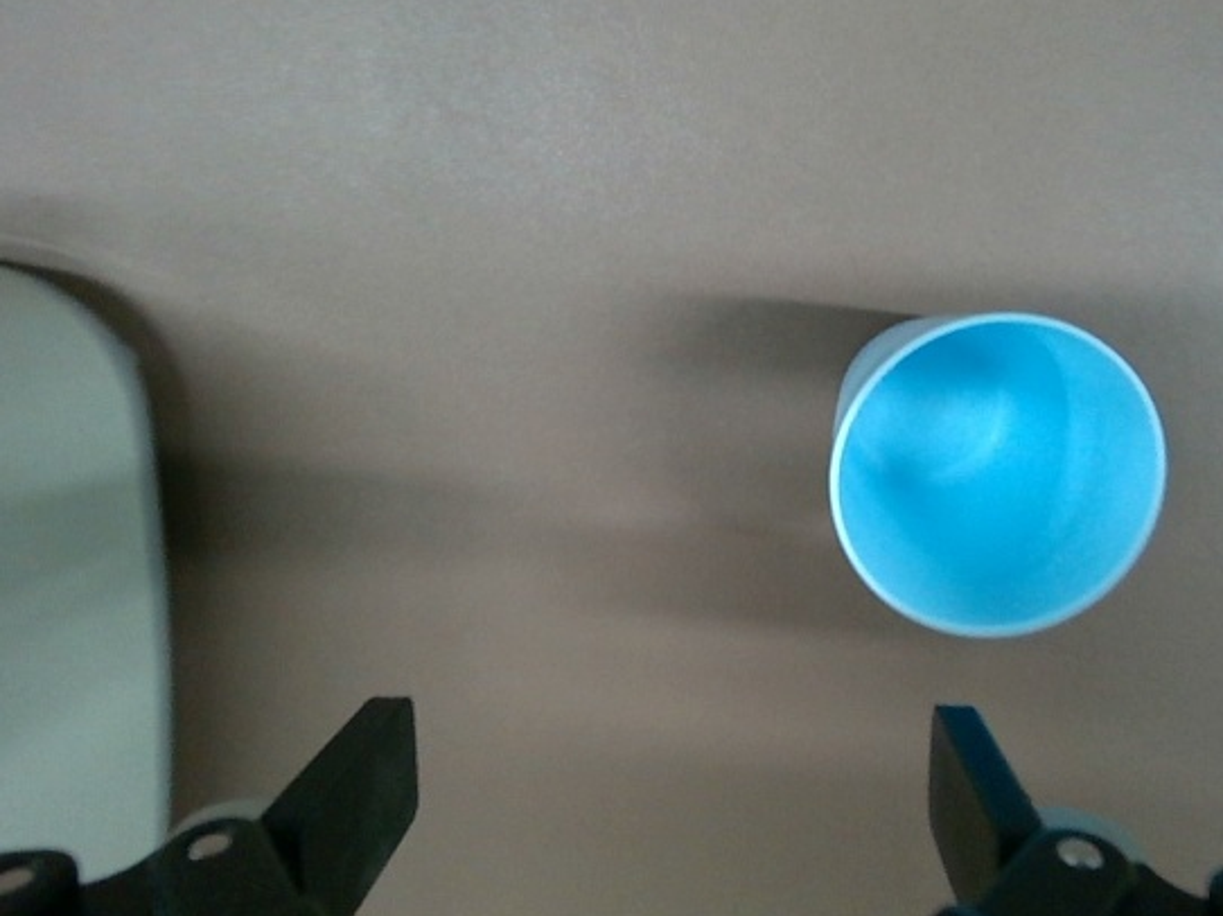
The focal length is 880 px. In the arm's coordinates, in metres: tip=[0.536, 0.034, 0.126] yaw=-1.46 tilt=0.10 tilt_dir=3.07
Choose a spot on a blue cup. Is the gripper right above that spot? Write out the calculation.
Blue cup: at (1000, 461)
Going straight down, the gripper lands at: (705, 532)
Offset right in the picture ~ 0.094 m
Offset up in the picture ~ 0.027 m
Picture right, in the arm's axes = (cos(yaw), sin(yaw)) = (cos(-1.46), sin(-1.46)) = (0.111, -0.994)
Picture up, in the arm's axes = (-sin(yaw), cos(yaw)) = (0.994, 0.111)
Move = offset right * picture right + offset up * picture up = 0.094 * (0.111, -0.994) + 0.027 * (0.994, 0.111) = (0.037, -0.090) m
Target = tip + move = (0.536, 0.034) + (0.037, -0.090) = (0.573, -0.056) m
Length of the move = sqrt(0.037**2 + (-0.090)**2) = 0.097 m
Lined up (within 0.02 m)? 0.097 >= 0.02, so no
